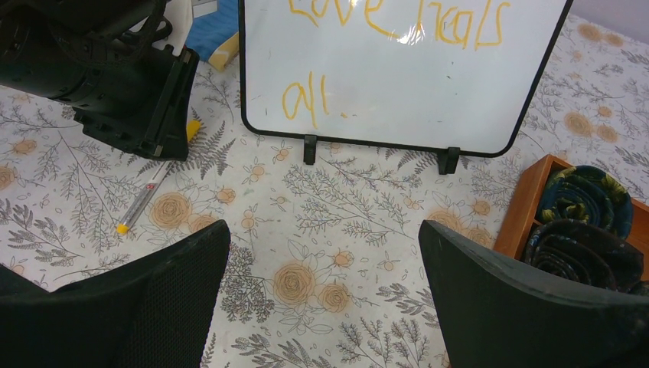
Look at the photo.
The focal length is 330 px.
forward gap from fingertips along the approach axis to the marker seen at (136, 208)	4.5 inches
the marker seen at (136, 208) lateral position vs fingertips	Left: 7.5 inches
